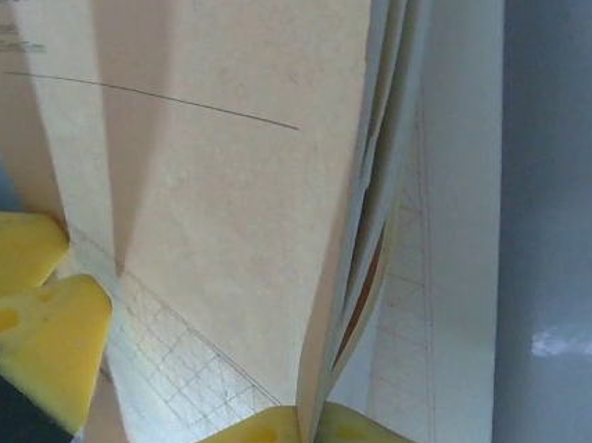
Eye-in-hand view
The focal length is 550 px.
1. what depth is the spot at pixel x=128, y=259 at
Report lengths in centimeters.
16.8 cm.
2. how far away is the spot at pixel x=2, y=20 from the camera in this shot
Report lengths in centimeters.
16.2 cm.
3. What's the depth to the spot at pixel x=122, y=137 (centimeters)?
14.6 cm.
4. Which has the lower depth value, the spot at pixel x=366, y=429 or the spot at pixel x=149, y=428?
The spot at pixel x=366, y=429.
